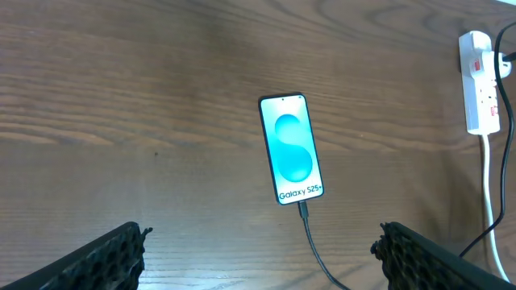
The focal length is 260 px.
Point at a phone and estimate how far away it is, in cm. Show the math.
Position in the image: (284, 108)
Endpoints: (280, 94), (301, 200)
Size in pixels = √((301 - 280)² + (200 - 94)²) = 108 px
Real size ≈ 15.8 cm
Depth = focal length × real size / size in pixels = 260 × 15.8 / 108 = 38.0 cm
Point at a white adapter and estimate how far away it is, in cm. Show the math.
Position in the image: (476, 48)
Endpoints: (474, 30), (484, 134)
Size in pixels = √((484 - 474)² + (134 - 30)²) = 104 px
Real size ≈ 20.5 cm
Depth = focal length × real size / size in pixels = 260 × 20.5 / 104 = 51.2 cm
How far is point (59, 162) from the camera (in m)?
0.306
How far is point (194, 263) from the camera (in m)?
0.338
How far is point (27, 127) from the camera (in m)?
0.301
